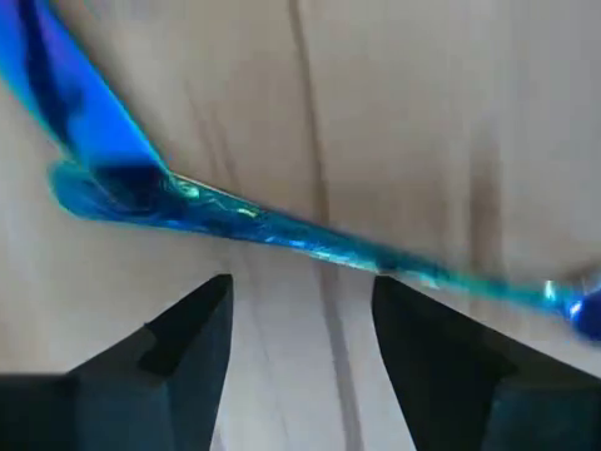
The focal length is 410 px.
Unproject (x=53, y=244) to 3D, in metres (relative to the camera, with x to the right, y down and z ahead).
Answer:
(-0.069, 0.005, 0.107)

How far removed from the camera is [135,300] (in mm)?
113

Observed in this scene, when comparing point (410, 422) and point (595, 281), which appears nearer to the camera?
point (410, 422)

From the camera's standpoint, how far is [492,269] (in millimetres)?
116

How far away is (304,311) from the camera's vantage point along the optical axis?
117 millimetres

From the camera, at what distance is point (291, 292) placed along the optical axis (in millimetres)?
115

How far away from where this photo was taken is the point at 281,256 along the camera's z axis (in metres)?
0.112

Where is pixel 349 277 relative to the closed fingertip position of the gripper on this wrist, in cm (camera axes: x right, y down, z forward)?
(1.2, -0.4, 0.5)

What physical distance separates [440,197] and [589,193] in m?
0.038

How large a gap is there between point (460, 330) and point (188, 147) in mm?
74

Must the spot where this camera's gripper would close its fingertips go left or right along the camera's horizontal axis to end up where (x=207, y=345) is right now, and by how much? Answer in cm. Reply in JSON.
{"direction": "left", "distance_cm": 1.9}

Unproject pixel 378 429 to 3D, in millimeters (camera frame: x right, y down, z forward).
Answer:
(24, 64, 129)

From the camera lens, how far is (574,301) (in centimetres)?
12.0

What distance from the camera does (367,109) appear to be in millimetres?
102

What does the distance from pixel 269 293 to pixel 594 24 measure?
0.336 feet

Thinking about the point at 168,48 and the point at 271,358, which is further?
the point at 271,358

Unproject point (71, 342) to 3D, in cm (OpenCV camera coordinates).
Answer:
(-6.8, 3.5, 11.6)

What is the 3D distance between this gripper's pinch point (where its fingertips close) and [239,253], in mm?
21

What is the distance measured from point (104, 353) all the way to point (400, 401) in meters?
0.063

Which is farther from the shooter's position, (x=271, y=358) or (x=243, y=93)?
(x=271, y=358)

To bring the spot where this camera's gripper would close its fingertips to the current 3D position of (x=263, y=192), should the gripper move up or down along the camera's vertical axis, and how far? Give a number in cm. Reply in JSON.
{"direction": "up", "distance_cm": 2.7}

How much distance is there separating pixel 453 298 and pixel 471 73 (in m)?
0.060

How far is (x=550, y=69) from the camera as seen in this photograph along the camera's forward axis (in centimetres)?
10.2

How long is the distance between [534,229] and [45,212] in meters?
0.132

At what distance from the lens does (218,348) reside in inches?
3.33
